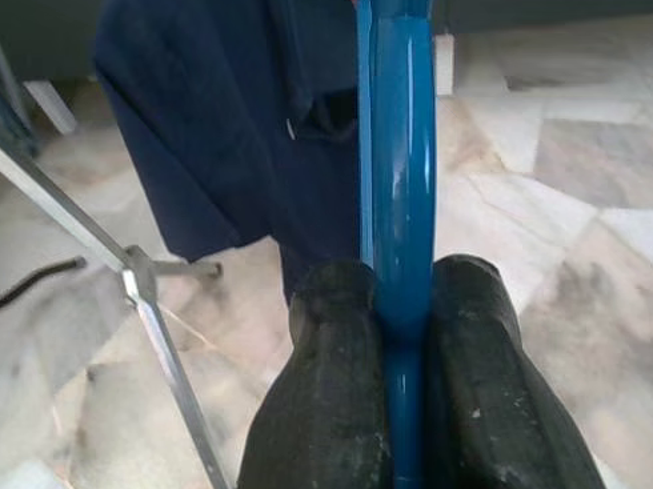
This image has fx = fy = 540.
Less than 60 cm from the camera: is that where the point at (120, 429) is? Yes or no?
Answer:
no
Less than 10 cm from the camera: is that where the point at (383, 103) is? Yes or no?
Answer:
yes
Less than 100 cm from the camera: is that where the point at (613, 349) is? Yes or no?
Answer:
yes
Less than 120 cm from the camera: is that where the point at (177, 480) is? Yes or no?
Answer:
yes
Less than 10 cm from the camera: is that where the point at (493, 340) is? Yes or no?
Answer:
yes
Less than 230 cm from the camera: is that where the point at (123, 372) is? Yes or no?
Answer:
yes
